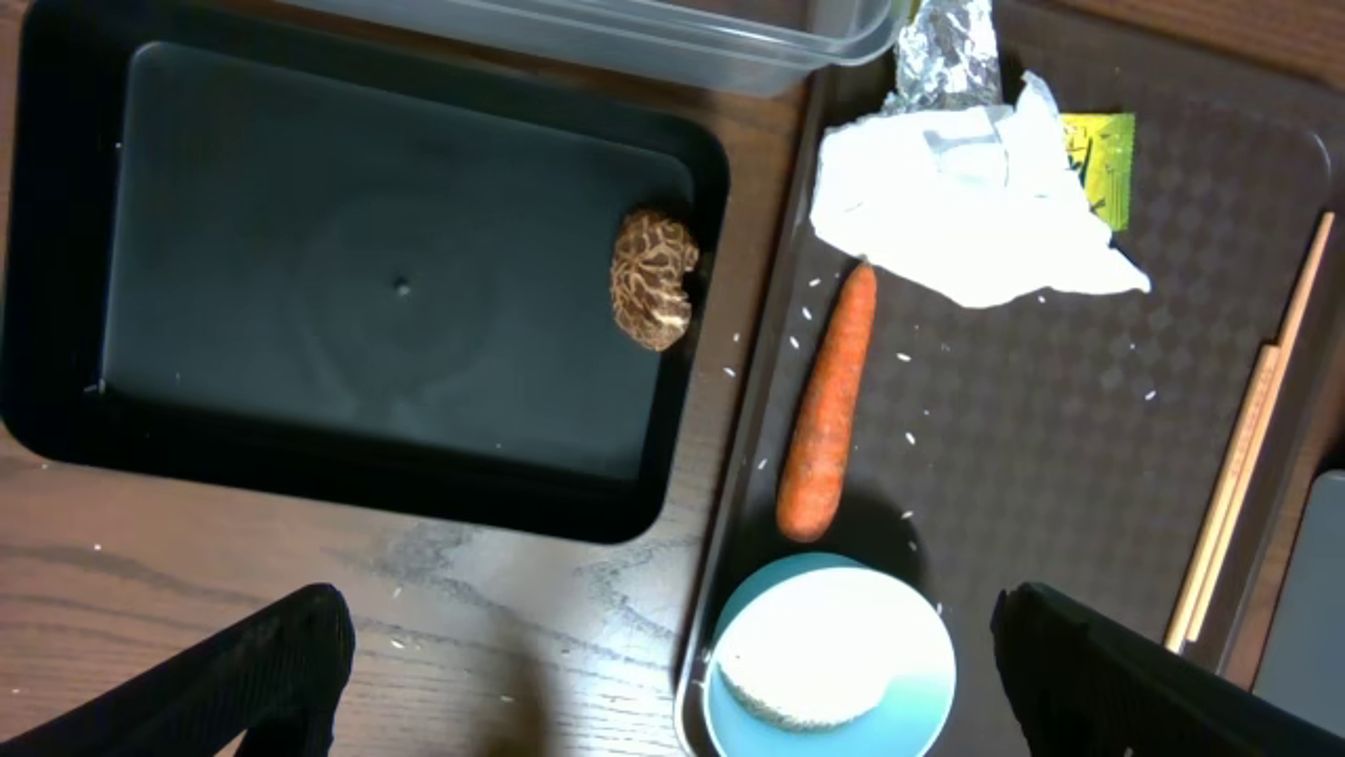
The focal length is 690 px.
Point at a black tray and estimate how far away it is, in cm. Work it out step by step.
Pixel: (320, 207)
Opposite edges: (317, 496), (384, 49)
Apparent size = sqrt((384 - 317)^2 + (496 - 49)^2) = 452 px
Physical size ≈ 19.8 cm
Depth = focal length * physical size / apparent size = 690 * 19.8 / 452 = 30.2 cm
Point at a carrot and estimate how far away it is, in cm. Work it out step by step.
Pixel: (820, 448)
Opposite edges: (798, 541), (863, 263)
Apparent size = sqrt((863 - 798)^2 + (541 - 263)^2) = 285 px
Physical size ≈ 13.5 cm
Depth = focal length * physical size / apparent size = 690 * 13.5 / 285 = 32.7 cm
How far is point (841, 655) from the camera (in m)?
0.348
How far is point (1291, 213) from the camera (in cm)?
35.0
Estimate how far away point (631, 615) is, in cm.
35.1
